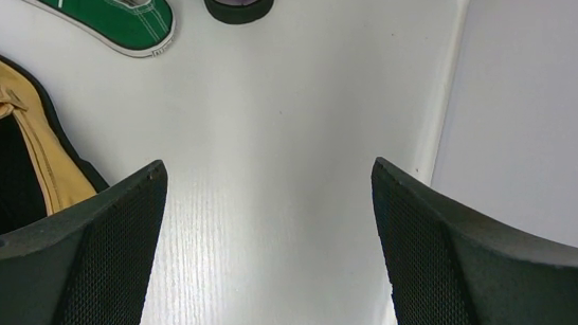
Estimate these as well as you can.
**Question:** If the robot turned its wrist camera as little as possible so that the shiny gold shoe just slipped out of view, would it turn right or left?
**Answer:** right

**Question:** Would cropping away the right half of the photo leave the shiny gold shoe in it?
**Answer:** yes

